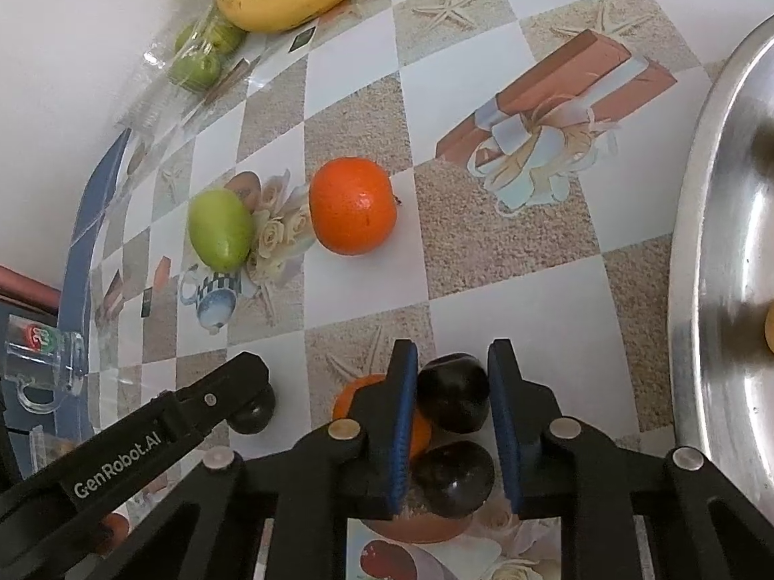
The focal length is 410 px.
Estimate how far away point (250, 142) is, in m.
0.25
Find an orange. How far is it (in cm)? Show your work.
Position in the image: (351, 196)
Edges: (345, 157), (360, 253)
Apparent size = sqrt((360 - 345)^2 + (253 - 157)^2) = 97 px
Actual size: about 3.7 cm
Depth = focal length * actual size / apparent size = 410 * 3.7 / 97 = 15.6 cm
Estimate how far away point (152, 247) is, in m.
0.28
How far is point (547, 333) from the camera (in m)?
0.13
